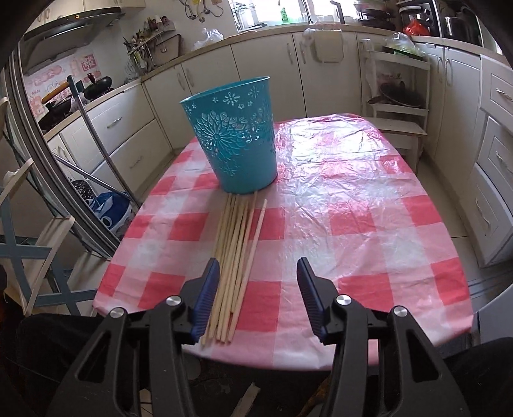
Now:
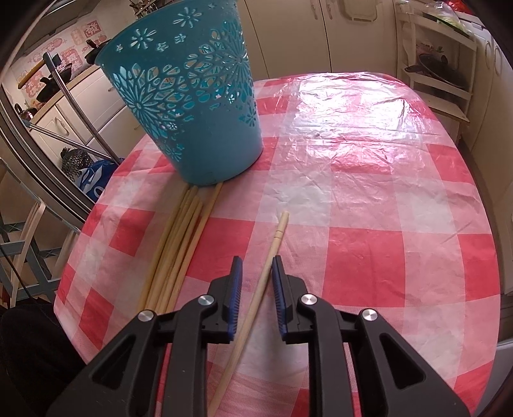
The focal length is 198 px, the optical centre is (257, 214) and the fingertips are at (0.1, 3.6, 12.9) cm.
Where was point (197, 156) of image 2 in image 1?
[246, 172]
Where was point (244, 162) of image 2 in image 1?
[270, 177]
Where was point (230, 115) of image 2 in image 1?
[266, 148]
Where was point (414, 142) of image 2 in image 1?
[369, 157]
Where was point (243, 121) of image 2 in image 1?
[271, 152]
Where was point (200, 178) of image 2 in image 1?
[244, 188]
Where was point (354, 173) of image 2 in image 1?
[334, 178]
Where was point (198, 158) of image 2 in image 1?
[246, 173]
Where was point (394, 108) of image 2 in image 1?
[356, 138]
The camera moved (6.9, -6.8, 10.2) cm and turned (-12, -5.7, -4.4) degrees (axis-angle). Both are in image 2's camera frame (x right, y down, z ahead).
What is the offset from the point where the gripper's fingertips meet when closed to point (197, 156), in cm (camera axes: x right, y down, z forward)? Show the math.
Same point in image 1: (246, 172)
Lens distortion: small
Corrected for the turn = (246, 172) rotated by (12, 5.7, 4.4) degrees = (271, 126)
Disparity in x = 271 - 197 = 74 px
Pixels from centre = 271 - 257 = 14 px
Depth = (focal length × move right - pixels from centre × move ahead) / disparity = (198 × 6.9 - 14 × 10.2) / 74 = (1366.2 - 142.8) / 74 = 1223.4 / 74 = 16.5 cm
Right of the camera ≈ -5.4 cm
Down from the camera ≈ -5.2 cm
Offset = (right, down, depth) - fingertips = (-5.4, -5.2, 16.5) - (0.1, 3.6, 12.9) = (-5.5, -8.8, 3.6) cm
Between the fingers? no
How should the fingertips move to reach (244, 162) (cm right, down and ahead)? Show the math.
Same point in image 1: (270, 177)
Lens distortion: small
Corrected for the turn = (270, 177) rotated by (12, 5.7, 4.4) degrees = (296, 133)
Disparity in x = 296 - 244 = 52 px
Pixels from centre = 296 - 257 = 39 px
Depth = (focal length × move right - pixels from centre × move ahead) / disparity = (198 × 6.9 - 39 × 10.2) / 52 = (1366.2 - 397.8) / 52 = 968.4 / 52 = 18.6 cm
Right of the camera ≈ -1.3 cm
Down from the camera ≈ -5.1 cm
Offset = (right, down, depth) - fingertips = (-1.3, -5.1, 18.6) - (0.1, 3.6, 12.9) = (-1.4, -8.7, 5.7) cm
Between the fingers? no
